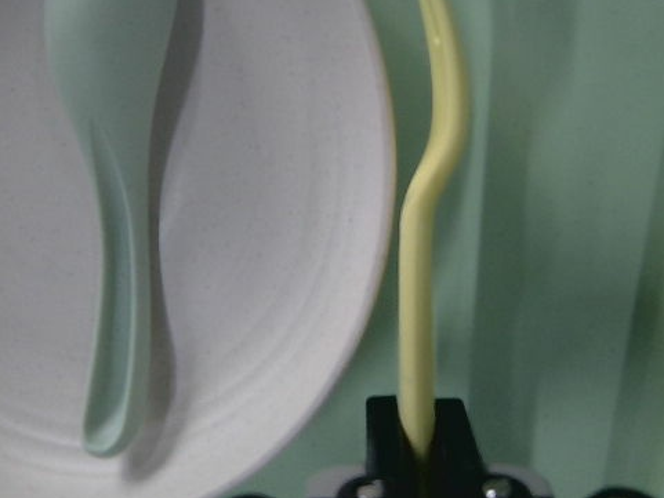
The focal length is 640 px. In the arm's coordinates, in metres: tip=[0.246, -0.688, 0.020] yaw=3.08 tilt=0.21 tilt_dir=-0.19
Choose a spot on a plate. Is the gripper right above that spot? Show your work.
Plate: pixel (274, 148)
Going straight down, the gripper lands at: (423, 416)
Error right in the image ≈ -0.038 m
Error up in the image ≈ 0.074 m
Image right, in the arm's axes = (cos(yaw), sin(yaw)) = (cos(3.08), sin(3.08)) = (-0.998, 0.062)
Image up, in the arm's axes = (-sin(yaw), cos(yaw)) = (-0.062, -0.998)
Move = error right × image right + error up × image up = -0.038 × (-0.998, 0.062) + 0.074 × (-0.062, -0.998) = (0.033, -0.076) m
New position = tip + move = (0.246, -0.688) + (0.033, -0.076) = (0.279, -0.764) m
Distance to move = √(0.033² + (-0.076)²) = 0.083 m
Lined up (within 0.02 m)? 0.083 ≥ 0.02, so no
